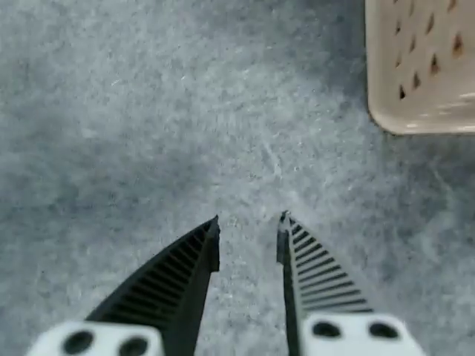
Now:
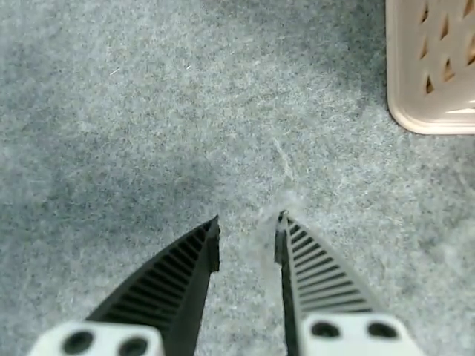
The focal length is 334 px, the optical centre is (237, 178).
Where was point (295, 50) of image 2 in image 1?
[282, 59]
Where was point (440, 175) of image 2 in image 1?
[417, 171]
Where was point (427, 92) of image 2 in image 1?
[402, 96]
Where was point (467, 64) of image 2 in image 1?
[430, 72]
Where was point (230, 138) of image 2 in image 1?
[223, 141]
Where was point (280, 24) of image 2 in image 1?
[267, 36]
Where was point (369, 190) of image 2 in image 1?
[352, 187]
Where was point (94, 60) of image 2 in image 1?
[96, 72]
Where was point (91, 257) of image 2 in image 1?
[98, 254]
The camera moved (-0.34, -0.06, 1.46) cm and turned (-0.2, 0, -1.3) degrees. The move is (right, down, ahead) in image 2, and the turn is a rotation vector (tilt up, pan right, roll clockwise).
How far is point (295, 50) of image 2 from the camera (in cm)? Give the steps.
Same point in image 1: (282, 59)
Lens distortion: small
Without the rotation = (282, 59) rotated by (0.2, 0, 1.3) degrees = (285, 59)
Disparity in x = 285 - 295 = -10 px
Pixels from centre = 285 - 237 = 48 px
Depth = (focal length * move right - pixels from centre * move ahead) / disparity = (334 * (-0.34) - 48 * 1.46) / (-10) = (-113.56 - 70.08) / (-10) = -183.64 / (-10) = 18.4 cm
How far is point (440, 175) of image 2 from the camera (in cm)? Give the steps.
Same point in image 1: (417, 171)
Lens distortion: small
Without the rotation = (417, 171) rotated by (0.2, 0, 1.3) degrees = (417, 174)
Disparity in x = 417 - 440 = -23 px
Pixels from centre = 417 - 237 = 180 px
Depth = (focal length * move right - pixels from centre * move ahead) / disparity = (334 * (-0.34) - 180 * 1.46) / (-23) = (-113.56 - 262.8) / (-23) = -376.36 / (-23) = 16.4 cm
